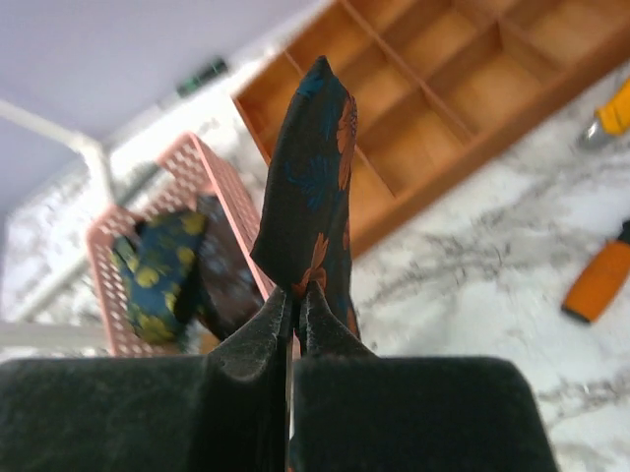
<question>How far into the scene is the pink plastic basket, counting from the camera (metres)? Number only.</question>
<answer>0.493</answer>
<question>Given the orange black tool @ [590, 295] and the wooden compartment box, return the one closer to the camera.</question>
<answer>orange black tool</answer>
